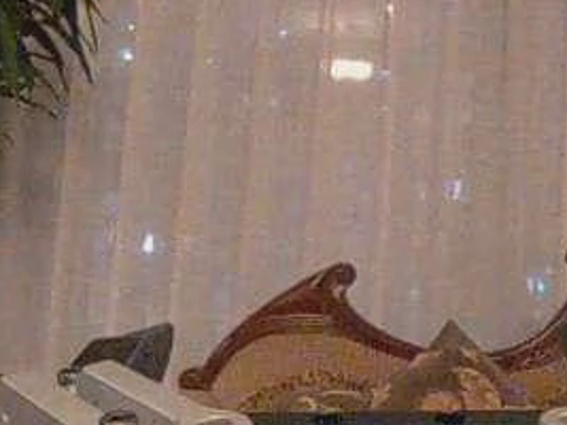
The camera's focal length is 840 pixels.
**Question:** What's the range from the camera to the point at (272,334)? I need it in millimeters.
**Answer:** approximately 1957 mm

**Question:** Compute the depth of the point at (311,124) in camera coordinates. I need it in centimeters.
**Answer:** approximately 258.4 cm

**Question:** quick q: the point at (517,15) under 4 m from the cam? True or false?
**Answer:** true

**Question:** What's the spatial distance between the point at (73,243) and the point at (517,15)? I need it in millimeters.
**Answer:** approximately 1543 mm

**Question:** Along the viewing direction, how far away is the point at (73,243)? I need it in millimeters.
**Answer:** approximately 2601 mm

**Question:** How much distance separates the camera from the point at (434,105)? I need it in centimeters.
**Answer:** approximately 257.1 cm

